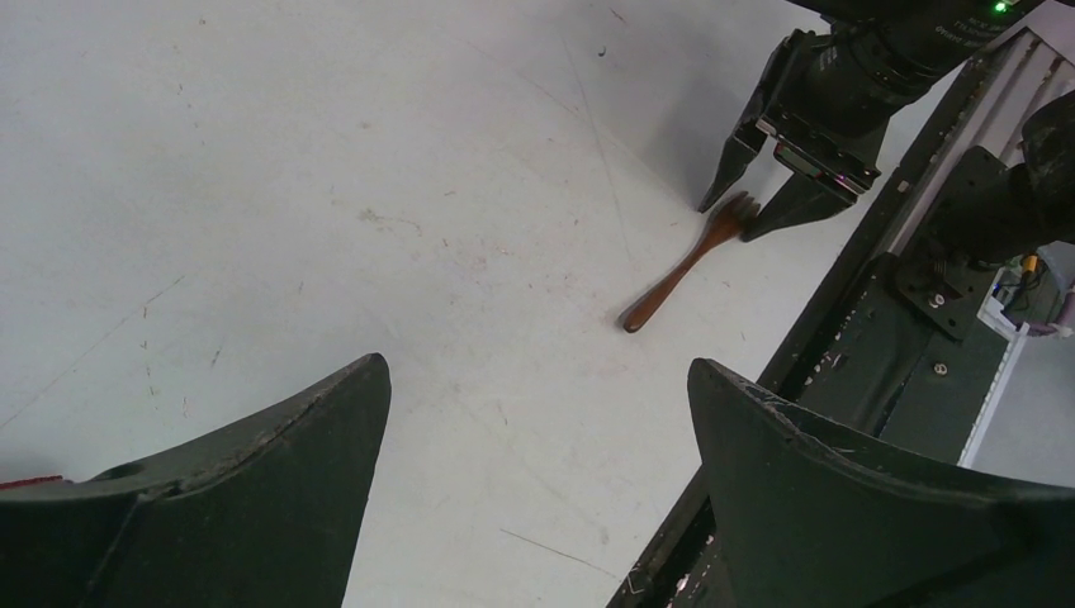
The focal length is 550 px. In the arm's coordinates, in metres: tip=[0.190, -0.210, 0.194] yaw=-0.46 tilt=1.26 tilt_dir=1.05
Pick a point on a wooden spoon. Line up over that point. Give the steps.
Wooden spoon: at (737, 212)
Where the gripper would land: (473, 450)
Error right in the picture ≈ 0.192 m
Error up in the picture ≈ 0.180 m
Picture right, in the arm's axes = (cos(yaw), sin(yaw)) = (cos(-0.46), sin(-0.46)) = (0.896, -0.444)
Picture up, in the arm's axes = (-sin(yaw), cos(yaw)) = (0.444, 0.896)
Move = error right × picture right + error up × picture up = 0.192 × (0.896, -0.444) + 0.180 × (0.444, 0.896) = (0.252, 0.076) m
New position = tip + move = (0.190, -0.210) + (0.252, 0.076) = (0.442, -0.134) m
Length of the move = √(0.252² + 0.076²) = 0.263 m
Lined up already (within 0.02 m)? 0.263 ≥ 0.02, so no
